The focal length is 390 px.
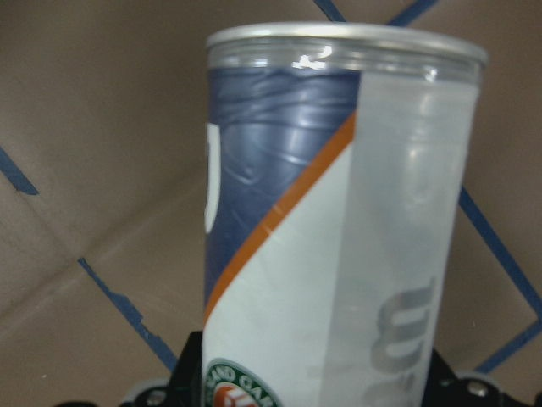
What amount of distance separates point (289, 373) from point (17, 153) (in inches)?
10.07

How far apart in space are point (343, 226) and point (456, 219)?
228 mm

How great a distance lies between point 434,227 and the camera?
103 mm

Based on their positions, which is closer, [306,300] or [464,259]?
[306,300]

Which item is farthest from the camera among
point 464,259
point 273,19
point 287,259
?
point 464,259

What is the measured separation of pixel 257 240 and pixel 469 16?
271 mm

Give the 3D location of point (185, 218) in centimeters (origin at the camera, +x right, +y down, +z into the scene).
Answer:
(-6.1, 1.0, 27.6)

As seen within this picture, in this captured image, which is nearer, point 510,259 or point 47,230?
point 47,230

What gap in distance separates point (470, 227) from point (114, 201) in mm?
255

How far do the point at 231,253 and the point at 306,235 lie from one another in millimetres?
20

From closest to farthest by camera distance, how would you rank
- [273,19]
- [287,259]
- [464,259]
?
[287,259] → [273,19] → [464,259]

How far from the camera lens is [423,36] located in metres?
0.099

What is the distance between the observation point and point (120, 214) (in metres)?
0.273

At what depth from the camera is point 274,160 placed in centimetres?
9.4

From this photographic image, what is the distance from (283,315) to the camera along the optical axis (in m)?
0.094

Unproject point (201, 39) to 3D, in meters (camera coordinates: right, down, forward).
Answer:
(-0.049, -0.111, 0.267)

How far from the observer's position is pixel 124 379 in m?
0.281

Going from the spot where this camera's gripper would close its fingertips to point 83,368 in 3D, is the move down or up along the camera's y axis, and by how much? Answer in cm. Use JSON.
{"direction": "down", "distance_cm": 5.9}

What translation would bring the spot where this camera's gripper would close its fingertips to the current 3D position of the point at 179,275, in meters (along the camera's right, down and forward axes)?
(-0.078, -0.007, 0.118)

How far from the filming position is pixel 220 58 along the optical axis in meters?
0.104

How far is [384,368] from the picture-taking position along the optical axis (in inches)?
4.10

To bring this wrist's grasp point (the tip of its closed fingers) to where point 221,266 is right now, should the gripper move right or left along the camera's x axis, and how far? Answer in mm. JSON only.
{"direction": "left", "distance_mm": 25}

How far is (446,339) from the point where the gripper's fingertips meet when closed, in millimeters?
184

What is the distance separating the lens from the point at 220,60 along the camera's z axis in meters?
0.104

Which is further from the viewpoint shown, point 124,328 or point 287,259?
point 124,328

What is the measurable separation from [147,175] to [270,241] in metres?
0.201

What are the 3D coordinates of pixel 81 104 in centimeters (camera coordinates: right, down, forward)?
(-12.9, -6.7, 26.6)
